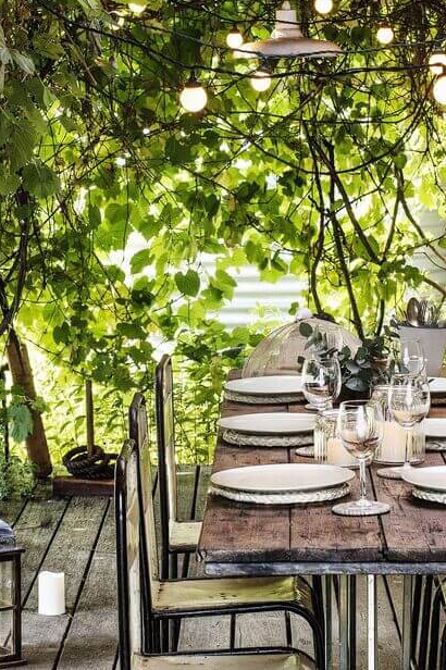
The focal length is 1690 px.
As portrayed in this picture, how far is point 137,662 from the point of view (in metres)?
3.54

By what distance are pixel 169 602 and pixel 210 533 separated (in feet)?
1.78

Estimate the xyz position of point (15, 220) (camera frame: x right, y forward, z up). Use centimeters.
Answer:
(-67, 546, 37)

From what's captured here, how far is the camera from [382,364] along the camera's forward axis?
4.34 meters

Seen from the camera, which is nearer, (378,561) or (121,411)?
(378,561)

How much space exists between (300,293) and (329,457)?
12.0ft

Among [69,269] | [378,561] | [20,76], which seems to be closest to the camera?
[378,561]

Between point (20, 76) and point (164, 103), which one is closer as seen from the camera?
point (20, 76)

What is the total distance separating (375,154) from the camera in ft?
24.1

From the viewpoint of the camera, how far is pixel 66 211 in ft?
20.7

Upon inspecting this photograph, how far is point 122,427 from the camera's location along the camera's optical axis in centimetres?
752

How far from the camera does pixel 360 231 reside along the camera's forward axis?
7342 mm

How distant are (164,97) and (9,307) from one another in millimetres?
1508

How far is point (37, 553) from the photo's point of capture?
236 inches

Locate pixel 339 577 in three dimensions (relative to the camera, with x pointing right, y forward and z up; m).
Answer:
(0.25, 3.67, -0.52)

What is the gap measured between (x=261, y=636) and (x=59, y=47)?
6.08 feet

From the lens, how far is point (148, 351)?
697 centimetres

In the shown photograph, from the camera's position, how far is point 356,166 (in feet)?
24.1

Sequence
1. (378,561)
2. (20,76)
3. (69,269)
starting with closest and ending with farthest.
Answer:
(378,561)
(20,76)
(69,269)

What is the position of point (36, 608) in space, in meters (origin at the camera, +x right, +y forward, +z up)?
(-0.60, 5.44, -0.87)

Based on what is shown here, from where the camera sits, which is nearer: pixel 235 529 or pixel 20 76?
pixel 235 529

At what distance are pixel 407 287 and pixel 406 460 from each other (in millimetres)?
3756

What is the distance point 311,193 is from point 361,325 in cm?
63
